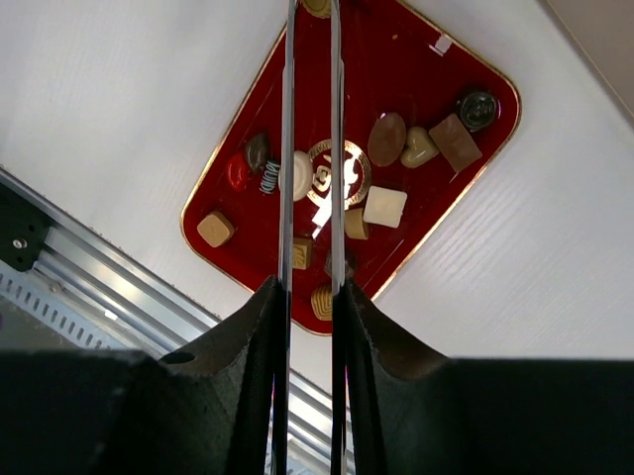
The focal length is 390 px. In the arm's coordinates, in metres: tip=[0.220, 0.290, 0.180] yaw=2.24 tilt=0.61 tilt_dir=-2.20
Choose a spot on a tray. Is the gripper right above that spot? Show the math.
Tray: pixel (466, 174)
Spot straight below the gripper: (353, 202)
Error right in the picture ≈ 0.080 m
Error up in the picture ≈ 0.025 m
Picture right, in the arm's axes = (cos(yaw), sin(yaw)) = (cos(2.24), sin(2.24)) = (-0.620, 0.784)
Picture up, in the arm's axes = (-sin(yaw), cos(yaw)) = (-0.784, -0.620)
Move = error right × picture right + error up × picture up = 0.080 × (-0.620, 0.784) + 0.025 × (-0.784, -0.620) = (-0.069, 0.047) m
Goal = tip + move = (0.220, 0.290) + (-0.069, 0.047) = (0.151, 0.337) m
Length of the move = √((-0.069)² + 0.047²) = 0.083 m
Lined up (within 0.02 m)? 0.083 ≥ 0.02, so no
